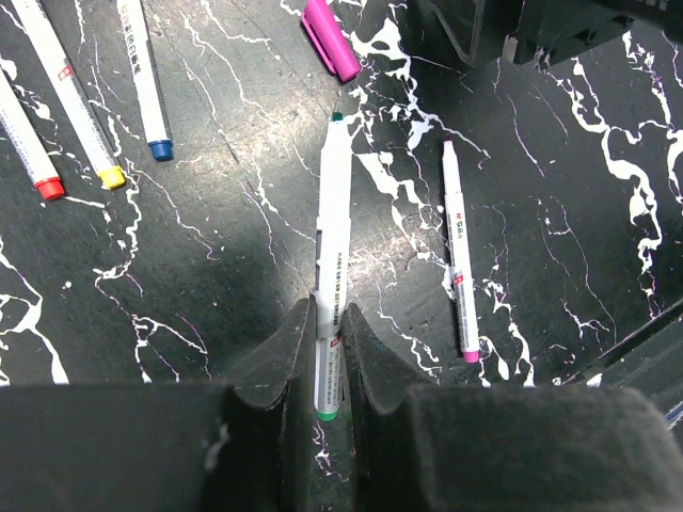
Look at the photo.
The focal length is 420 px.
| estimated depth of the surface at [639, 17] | 13 cm |
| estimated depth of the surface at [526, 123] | 25 cm |
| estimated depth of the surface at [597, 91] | 25 cm |
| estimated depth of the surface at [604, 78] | 26 cm |
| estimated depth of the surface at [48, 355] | 20 cm |
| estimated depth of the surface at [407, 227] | 24 cm |
